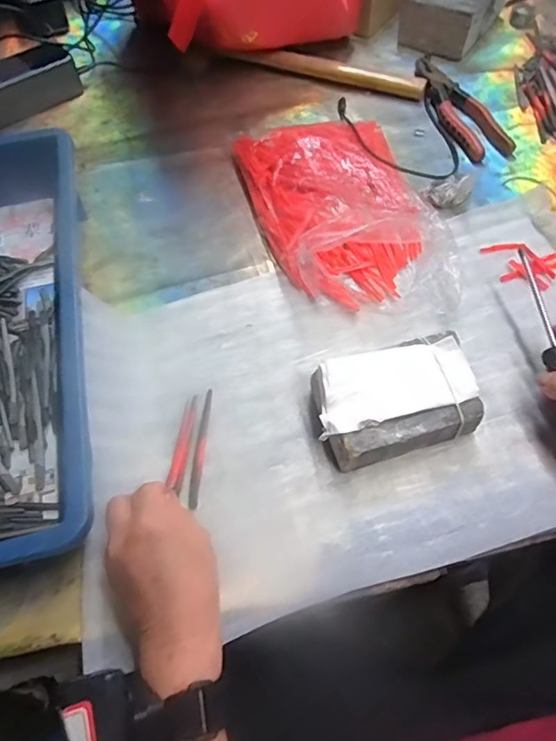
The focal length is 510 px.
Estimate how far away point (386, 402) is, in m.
0.384
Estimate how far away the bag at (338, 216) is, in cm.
52.1
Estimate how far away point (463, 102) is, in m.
0.630
